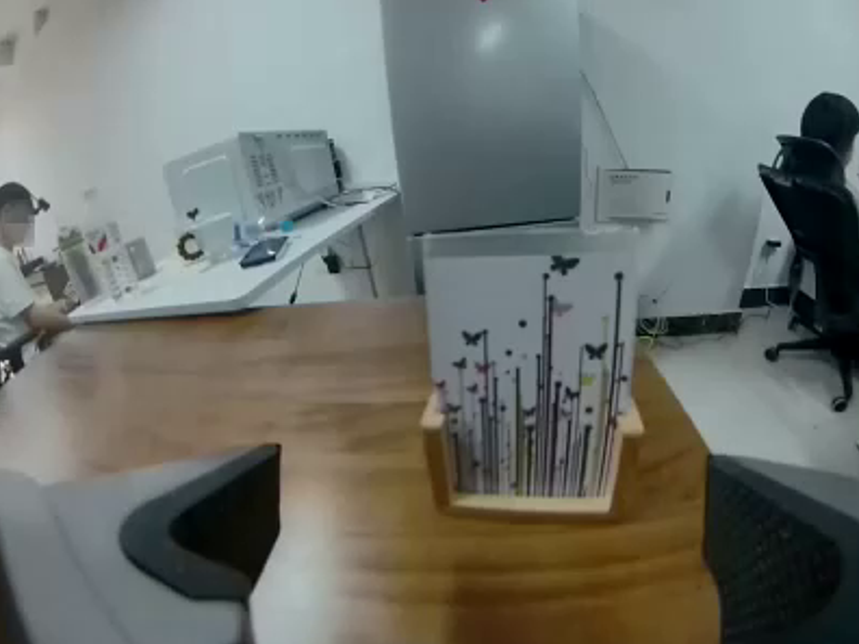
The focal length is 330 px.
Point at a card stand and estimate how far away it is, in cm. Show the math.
Location: (530, 406)
Opposite edges: (432, 374), (630, 374)
Size in the image = 630 - 432 = 198 px
Physical size ≈ 9.4 cm
Depth = focal length · physical size / size in the image = 330 · 9.4 / 198 = 15.7 cm
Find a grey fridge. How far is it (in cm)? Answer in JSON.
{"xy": [480, 102], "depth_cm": 79.0}
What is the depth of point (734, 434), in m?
0.995
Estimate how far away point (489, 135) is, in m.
0.832
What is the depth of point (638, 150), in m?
1.172
